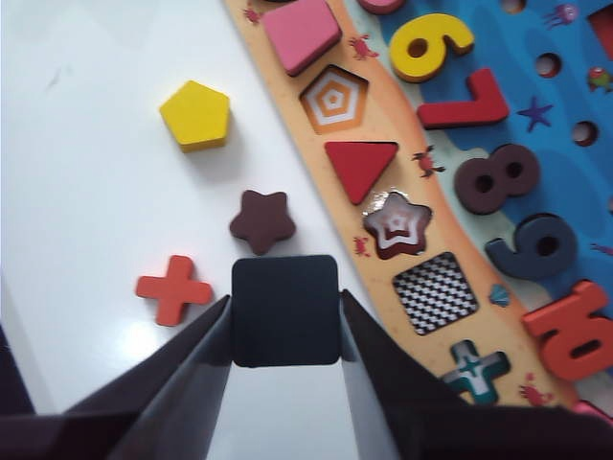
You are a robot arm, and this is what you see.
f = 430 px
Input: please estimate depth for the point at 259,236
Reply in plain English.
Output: From the viewpoint of this photo, the point at 259,236 is 22.4 cm away.
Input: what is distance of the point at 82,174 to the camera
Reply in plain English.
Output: The point at 82,174 appears at a camera distance of 23.8 cm.
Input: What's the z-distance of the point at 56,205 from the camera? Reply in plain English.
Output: Judging by eye, the point at 56,205 is 23.3 cm from the camera.
